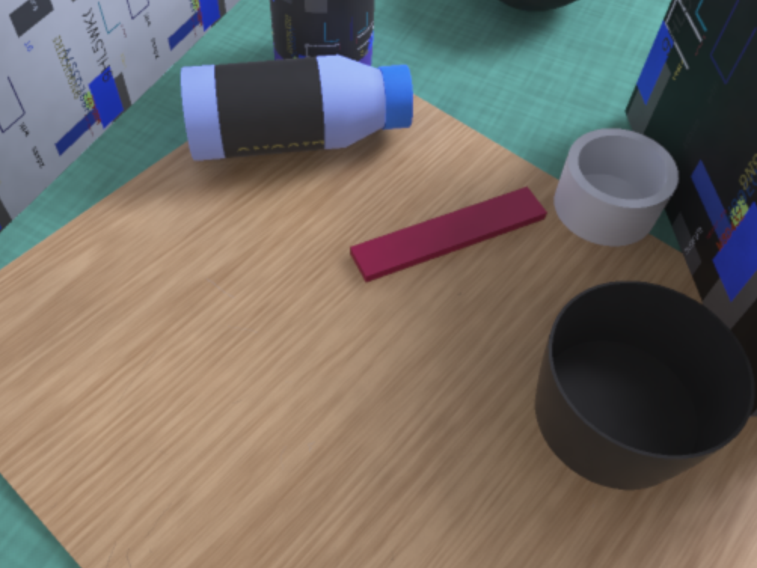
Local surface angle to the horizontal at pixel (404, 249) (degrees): 0
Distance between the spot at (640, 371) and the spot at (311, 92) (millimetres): 184
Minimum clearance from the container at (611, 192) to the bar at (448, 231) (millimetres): 7
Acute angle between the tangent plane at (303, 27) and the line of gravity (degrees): 0
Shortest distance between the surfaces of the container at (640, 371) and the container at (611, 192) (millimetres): 50
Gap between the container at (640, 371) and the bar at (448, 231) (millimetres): 63
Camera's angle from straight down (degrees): 35
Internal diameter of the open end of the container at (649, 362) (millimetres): 67
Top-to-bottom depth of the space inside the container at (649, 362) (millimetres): 36
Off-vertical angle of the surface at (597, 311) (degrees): 6
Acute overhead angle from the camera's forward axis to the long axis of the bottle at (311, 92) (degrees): 77
